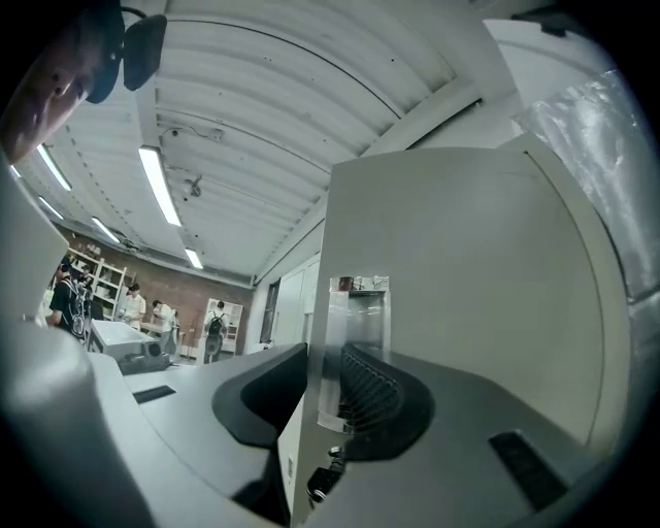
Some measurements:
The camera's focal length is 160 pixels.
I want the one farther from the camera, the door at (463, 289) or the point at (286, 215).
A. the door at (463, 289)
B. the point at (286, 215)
B.

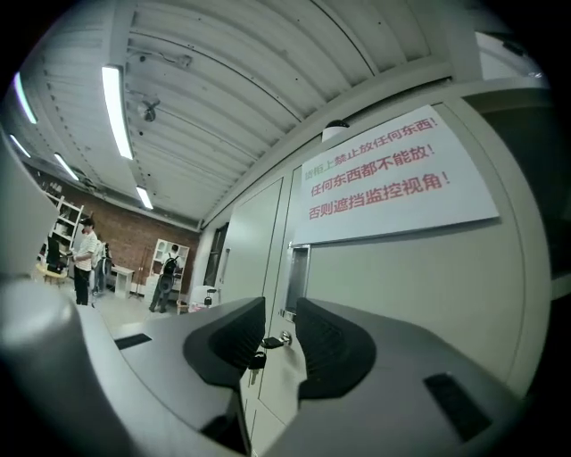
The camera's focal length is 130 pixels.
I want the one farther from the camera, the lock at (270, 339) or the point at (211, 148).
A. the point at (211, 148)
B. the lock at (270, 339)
A.

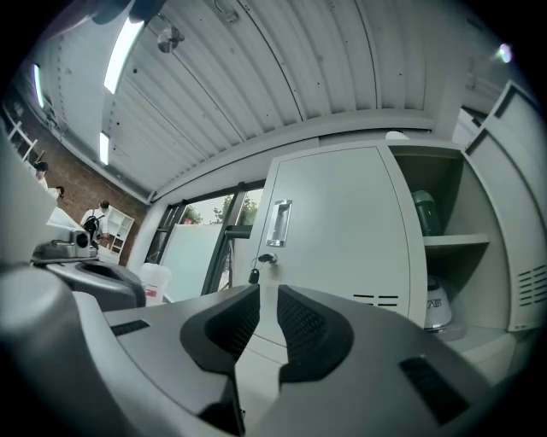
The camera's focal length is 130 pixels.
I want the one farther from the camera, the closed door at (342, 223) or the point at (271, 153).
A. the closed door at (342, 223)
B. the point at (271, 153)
B.

